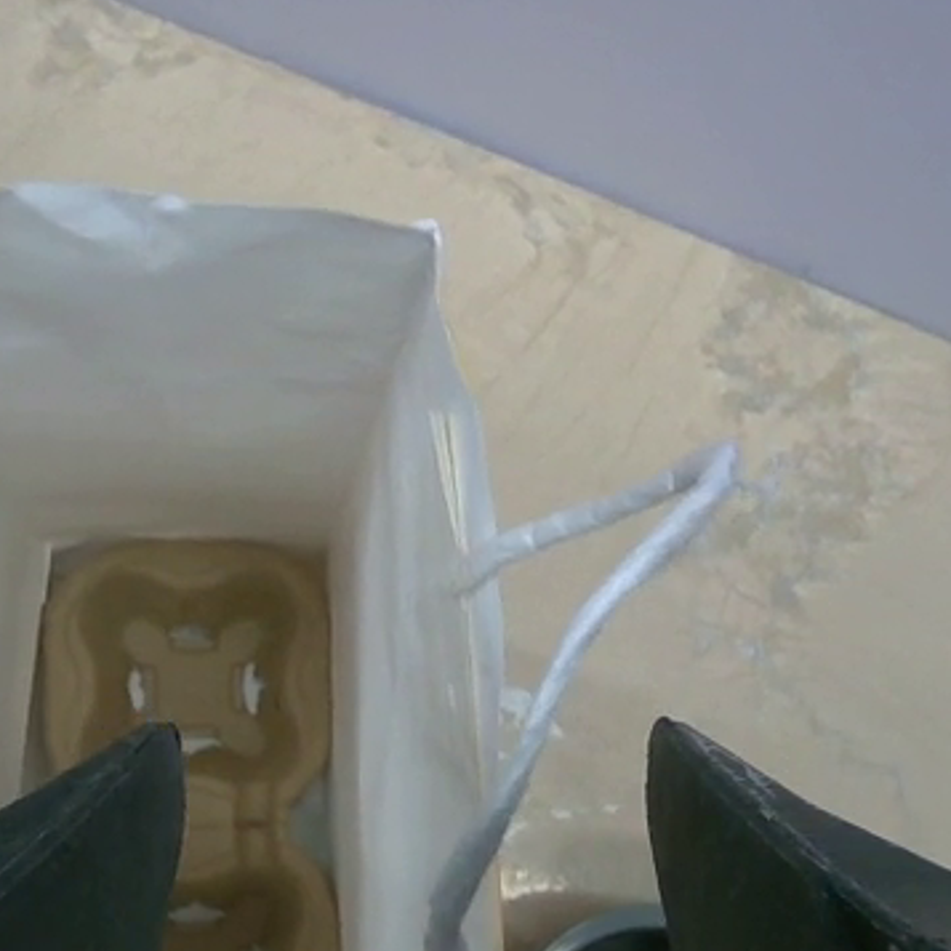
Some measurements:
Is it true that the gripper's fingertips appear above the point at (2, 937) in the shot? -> yes
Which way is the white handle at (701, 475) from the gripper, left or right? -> right
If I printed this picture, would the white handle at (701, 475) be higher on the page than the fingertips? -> yes
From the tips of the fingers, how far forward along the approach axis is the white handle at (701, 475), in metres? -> 0.28m
